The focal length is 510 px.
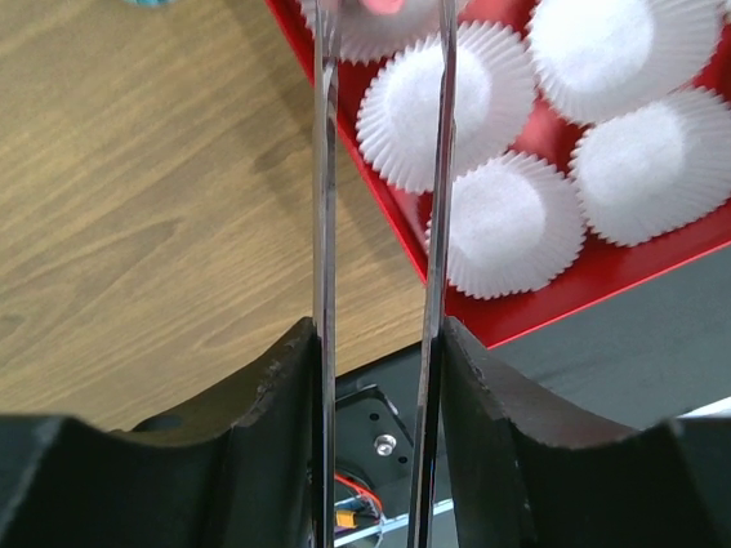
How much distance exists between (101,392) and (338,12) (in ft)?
0.900

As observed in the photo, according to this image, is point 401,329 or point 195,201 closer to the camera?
point 195,201

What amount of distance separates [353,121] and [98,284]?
0.181m

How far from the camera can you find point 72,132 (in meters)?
0.263

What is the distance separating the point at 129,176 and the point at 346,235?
12.0cm

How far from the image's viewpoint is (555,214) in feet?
0.834

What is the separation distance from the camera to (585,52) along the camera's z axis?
0.730 feet

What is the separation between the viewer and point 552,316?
9.05 inches

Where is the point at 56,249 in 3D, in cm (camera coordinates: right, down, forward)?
(-17.6, -1.4, 29.0)

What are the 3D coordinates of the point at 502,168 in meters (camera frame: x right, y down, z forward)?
(0.067, -0.052, 0.245)

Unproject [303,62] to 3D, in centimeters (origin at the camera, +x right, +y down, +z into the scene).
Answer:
(-2.3, -8.0, 19.1)

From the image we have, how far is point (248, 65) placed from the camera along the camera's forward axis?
0.807 feet

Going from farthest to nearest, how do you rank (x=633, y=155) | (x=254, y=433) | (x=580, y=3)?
(x=633, y=155) > (x=580, y=3) > (x=254, y=433)

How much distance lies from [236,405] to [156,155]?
8.61 inches

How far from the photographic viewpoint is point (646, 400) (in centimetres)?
31.5

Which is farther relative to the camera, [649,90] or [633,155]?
[633,155]

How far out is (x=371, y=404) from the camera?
32.2cm

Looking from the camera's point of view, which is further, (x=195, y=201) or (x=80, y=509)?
(x=195, y=201)

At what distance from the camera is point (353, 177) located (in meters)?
0.267

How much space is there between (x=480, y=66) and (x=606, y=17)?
5.8 centimetres

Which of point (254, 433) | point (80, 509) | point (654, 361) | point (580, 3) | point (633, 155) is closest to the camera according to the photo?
point (80, 509)

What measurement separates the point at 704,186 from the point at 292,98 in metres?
0.209

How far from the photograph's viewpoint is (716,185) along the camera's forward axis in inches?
9.31
